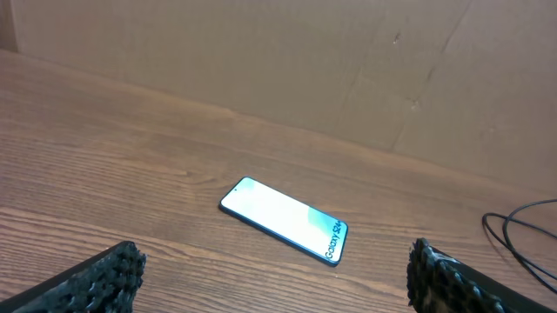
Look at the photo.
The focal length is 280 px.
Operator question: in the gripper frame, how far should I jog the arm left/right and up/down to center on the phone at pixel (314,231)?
right 4.3 centimetres, down 16.1 centimetres
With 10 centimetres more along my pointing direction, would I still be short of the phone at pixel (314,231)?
yes
